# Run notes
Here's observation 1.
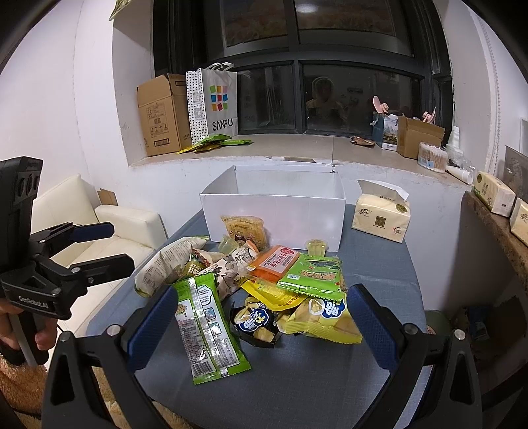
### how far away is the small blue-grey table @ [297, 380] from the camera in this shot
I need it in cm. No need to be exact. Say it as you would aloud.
twenty centimetres

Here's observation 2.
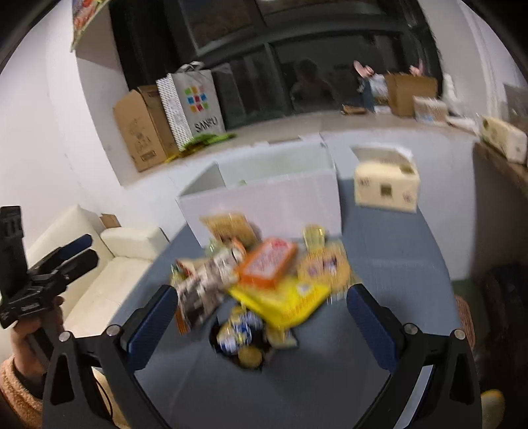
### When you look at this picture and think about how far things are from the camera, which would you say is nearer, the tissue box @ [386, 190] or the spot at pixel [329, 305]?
the spot at pixel [329, 305]

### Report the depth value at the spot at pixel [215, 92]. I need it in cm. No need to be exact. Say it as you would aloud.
ninety-three centimetres

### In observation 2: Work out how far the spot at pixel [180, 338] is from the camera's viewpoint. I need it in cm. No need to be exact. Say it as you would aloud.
twenty-five centimetres

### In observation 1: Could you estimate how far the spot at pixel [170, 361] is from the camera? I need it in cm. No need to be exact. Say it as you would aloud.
twenty-two centimetres

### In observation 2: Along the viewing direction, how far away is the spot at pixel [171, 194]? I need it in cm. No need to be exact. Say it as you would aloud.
seventy-four centimetres

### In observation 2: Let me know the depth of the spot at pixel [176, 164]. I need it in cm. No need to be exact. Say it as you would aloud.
sixty-five centimetres

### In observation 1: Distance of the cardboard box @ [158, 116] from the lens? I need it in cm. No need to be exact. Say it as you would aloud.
seventy-seven centimetres

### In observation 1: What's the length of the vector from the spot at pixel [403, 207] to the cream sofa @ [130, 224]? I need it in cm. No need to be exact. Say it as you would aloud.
one hundred twelve centimetres

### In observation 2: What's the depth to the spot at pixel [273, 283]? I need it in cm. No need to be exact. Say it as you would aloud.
twenty-three centimetres

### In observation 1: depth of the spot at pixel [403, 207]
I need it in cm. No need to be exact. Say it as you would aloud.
thirty-seven centimetres

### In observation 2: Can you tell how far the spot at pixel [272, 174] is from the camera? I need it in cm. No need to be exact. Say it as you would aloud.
fifty centimetres

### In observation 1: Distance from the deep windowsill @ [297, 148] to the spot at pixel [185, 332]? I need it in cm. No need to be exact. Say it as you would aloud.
sixty-four centimetres

